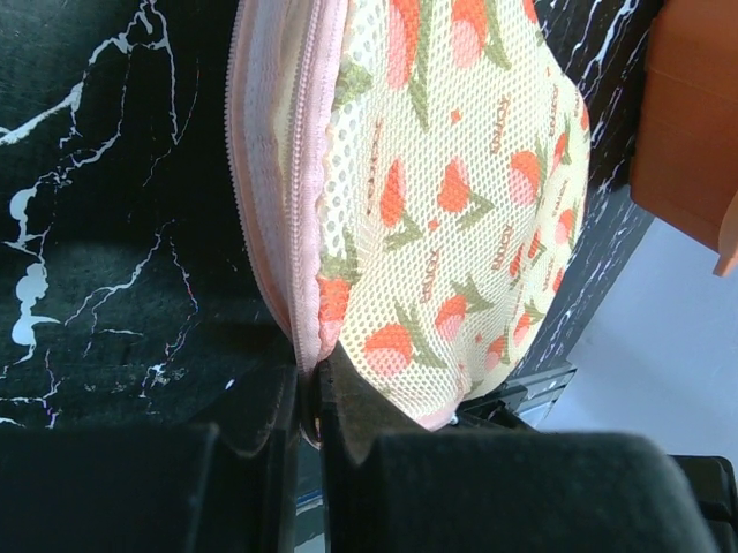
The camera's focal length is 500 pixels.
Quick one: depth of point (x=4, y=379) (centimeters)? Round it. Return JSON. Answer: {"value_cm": 14}
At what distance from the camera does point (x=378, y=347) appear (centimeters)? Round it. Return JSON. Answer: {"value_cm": 17}
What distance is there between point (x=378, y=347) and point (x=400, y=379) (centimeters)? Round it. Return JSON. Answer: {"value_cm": 2}
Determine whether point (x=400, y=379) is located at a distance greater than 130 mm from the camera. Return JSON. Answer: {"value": true}
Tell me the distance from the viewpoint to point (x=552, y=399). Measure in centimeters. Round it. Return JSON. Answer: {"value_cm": 77}
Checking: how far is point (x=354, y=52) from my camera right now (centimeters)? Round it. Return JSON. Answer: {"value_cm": 11}
